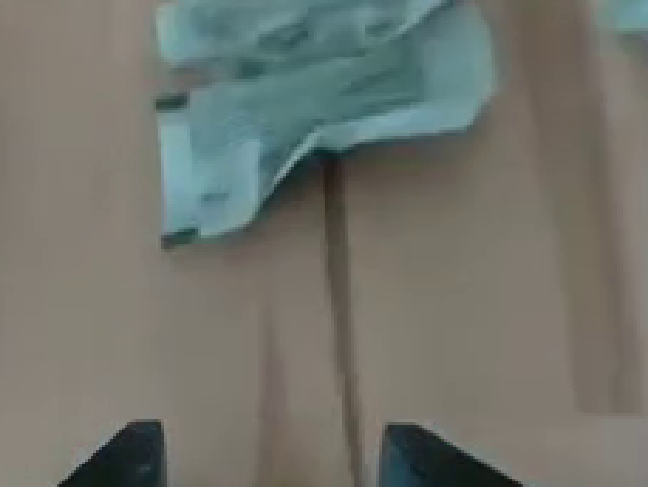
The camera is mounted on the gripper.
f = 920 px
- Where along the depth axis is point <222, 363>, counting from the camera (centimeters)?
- 16 cm
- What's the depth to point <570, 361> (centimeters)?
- 15 cm
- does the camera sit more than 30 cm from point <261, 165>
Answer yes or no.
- no
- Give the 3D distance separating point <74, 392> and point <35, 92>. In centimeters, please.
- 6 cm
